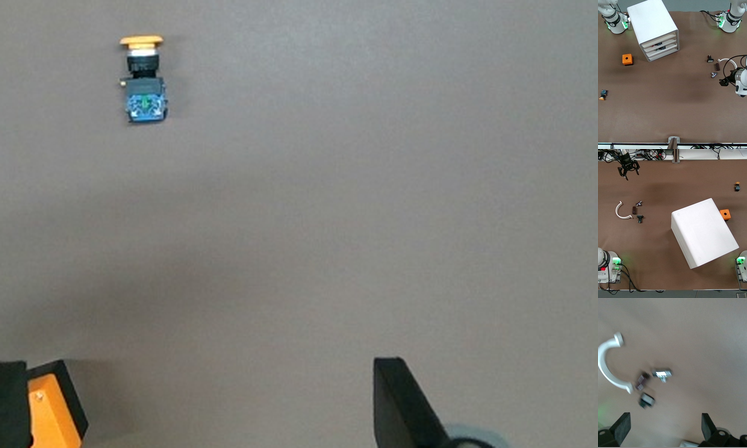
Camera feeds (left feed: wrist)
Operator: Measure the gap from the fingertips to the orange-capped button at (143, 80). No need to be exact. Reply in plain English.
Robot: From the fingertips, the distance to the orange-capped button at (143, 80) comes to 15 in.
